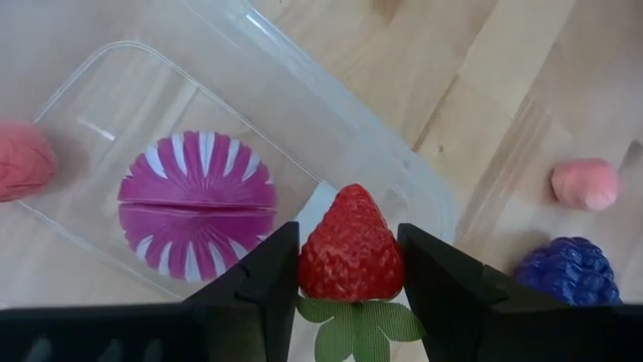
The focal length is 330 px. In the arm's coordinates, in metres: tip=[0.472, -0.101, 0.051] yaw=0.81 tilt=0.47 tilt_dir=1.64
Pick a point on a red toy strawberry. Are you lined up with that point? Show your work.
Red toy strawberry: pixel (351, 246)
Where the gripper would land: (354, 240)
Error right in the picture: about -0.010 m
Error up in the picture: about 0.003 m
Picture right, in the arm's axes = (cos(yaw), sin(yaw)) = (cos(0.81), sin(0.81)) = (0.689, 0.724)
Picture up, in the arm's axes = (-sin(yaw), cos(yaw)) = (-0.724, 0.689)
Move = error right * picture right + error up * picture up = -0.010 * (0.689, 0.724) + 0.003 * (-0.724, 0.689) = (-0.009, -0.005) m
Target = tip + move = (0.472, -0.101) + (-0.009, -0.005) = (0.463, -0.106) m
Length of the move = sqrt((-0.009)^2 + (-0.005)^2) = 0.010 m
Lined up (within 0.02 m)? 0.010 < 0.02, so yes
